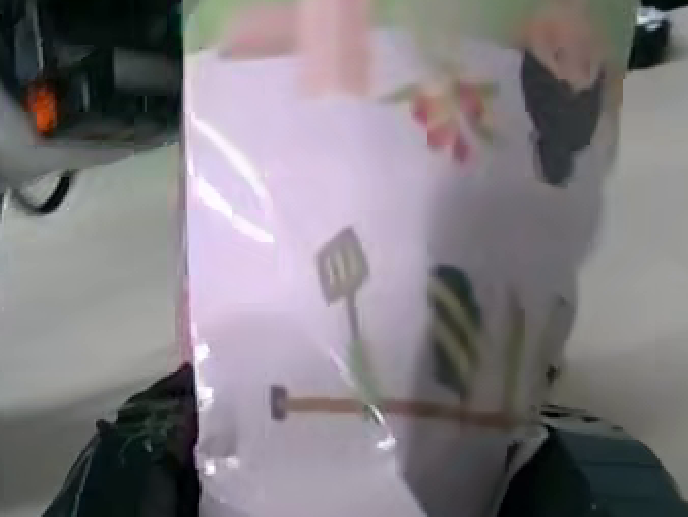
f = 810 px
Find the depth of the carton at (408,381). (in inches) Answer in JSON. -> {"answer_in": 2.5}
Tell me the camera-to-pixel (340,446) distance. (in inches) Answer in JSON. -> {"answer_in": 2.5}
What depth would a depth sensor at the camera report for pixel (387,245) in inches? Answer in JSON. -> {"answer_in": 2.5}
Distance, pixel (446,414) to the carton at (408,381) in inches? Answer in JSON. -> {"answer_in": 0.2}
